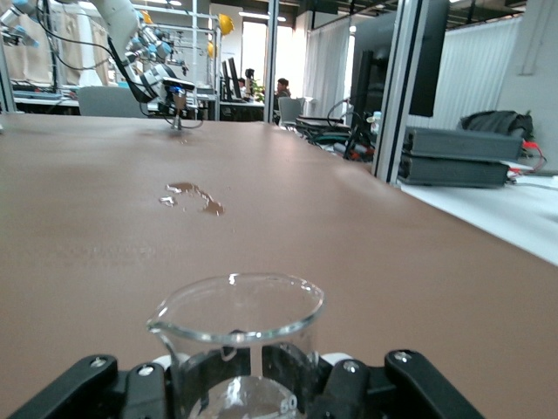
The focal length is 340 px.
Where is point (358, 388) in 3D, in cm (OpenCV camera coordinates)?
(2.4, 5.4, 10.1)

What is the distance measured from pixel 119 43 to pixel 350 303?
117.8 centimetres

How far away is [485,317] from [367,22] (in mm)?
1257

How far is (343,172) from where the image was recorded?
2.542ft

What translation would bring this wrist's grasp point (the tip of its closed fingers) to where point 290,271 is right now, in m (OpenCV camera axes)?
(0.021, 0.001, 0.178)

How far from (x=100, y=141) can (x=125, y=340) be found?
2.842ft

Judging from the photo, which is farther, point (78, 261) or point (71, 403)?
point (78, 261)

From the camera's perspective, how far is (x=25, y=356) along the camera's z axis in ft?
0.71

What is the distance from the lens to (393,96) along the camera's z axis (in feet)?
2.10

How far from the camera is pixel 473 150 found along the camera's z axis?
0.75m

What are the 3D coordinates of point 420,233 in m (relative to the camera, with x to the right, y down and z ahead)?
(0.191, 0.031, 0.461)

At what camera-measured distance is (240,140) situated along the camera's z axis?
1.13 meters

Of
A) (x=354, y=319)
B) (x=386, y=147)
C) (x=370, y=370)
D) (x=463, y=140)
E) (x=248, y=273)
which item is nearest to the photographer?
(x=370, y=370)

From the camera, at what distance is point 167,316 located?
124 mm

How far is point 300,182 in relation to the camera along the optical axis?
67.2 cm

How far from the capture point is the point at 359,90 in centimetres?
119.4

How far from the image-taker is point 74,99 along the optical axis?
256.4cm

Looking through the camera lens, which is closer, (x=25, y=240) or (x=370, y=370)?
(x=370, y=370)

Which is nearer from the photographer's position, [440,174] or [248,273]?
[248,273]

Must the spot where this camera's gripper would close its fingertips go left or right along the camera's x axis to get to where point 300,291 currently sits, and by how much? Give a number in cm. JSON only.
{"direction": "right", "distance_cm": 1.9}

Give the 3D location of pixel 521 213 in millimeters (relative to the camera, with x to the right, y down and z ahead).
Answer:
(449, 5, 623)

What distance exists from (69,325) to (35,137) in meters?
0.93

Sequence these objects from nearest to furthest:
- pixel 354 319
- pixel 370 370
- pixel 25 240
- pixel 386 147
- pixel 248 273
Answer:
pixel 370 370 → pixel 354 319 → pixel 248 273 → pixel 25 240 → pixel 386 147

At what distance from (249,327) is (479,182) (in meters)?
0.80

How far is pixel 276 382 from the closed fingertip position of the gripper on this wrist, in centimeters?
6.0

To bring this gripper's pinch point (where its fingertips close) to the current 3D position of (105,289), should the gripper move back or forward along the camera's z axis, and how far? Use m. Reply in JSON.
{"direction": "forward", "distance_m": 0.128}

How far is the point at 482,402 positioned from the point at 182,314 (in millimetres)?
197
